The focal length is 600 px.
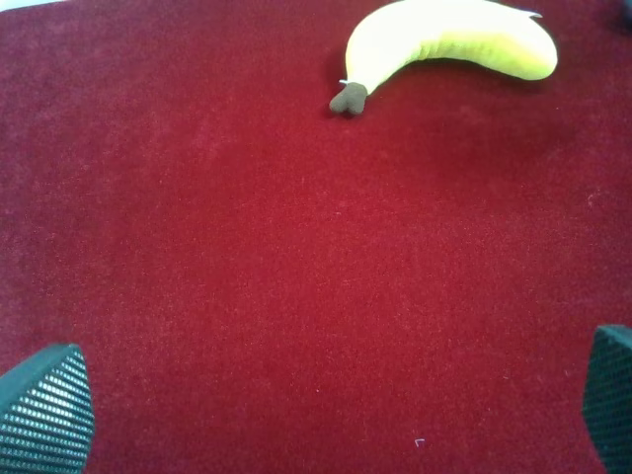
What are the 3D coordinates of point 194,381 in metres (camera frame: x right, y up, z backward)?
(-0.077, -0.088, -0.372)

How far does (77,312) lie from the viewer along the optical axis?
1.325 feet

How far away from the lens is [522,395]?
0.36 meters

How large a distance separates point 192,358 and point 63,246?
136 mm

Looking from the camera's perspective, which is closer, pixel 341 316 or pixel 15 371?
pixel 15 371

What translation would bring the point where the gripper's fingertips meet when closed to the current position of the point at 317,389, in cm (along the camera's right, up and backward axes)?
(-0.4, -6.3, -24.5)

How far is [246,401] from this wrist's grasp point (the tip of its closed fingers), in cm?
25.8

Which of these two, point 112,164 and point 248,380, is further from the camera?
point 112,164

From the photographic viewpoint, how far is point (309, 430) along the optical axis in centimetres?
35.2

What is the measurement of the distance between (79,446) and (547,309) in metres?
0.33

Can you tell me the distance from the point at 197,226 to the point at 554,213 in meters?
0.25

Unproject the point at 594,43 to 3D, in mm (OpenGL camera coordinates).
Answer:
(235, 166, -518)

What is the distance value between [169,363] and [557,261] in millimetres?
262

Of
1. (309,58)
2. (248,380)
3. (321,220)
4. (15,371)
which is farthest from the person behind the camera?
(309,58)

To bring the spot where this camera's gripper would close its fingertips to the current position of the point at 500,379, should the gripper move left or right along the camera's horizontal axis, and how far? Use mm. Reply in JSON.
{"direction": "right", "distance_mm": 105}

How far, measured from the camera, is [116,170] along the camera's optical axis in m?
0.47

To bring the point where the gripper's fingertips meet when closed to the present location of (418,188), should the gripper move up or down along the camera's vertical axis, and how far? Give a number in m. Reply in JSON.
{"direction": "up", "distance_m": 0.065}

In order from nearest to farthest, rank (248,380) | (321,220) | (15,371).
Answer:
(15,371)
(248,380)
(321,220)

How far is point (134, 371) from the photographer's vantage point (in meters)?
0.38

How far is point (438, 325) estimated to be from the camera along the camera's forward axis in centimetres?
38.4

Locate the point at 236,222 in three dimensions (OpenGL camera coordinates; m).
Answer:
(-0.060, 0.012, -0.437)

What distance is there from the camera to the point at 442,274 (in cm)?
40.4

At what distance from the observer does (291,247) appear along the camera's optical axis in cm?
42.2

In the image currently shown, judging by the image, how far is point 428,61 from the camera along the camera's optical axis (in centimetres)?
51.8

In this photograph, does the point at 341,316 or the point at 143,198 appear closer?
the point at 341,316

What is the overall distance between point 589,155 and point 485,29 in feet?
0.42
